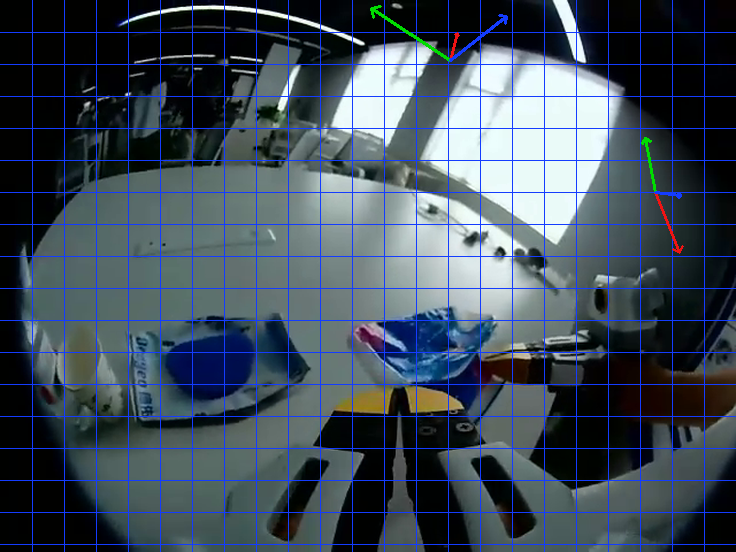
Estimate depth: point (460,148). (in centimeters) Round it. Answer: ~222 centimetres
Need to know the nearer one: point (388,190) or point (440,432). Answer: Point (440,432)
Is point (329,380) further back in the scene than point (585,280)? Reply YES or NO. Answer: NO
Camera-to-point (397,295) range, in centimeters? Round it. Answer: ~46 centimetres
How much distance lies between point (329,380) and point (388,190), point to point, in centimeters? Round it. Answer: ~108 centimetres
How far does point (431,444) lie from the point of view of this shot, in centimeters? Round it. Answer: ~6 centimetres
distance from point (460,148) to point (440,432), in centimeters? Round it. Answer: ~270 centimetres
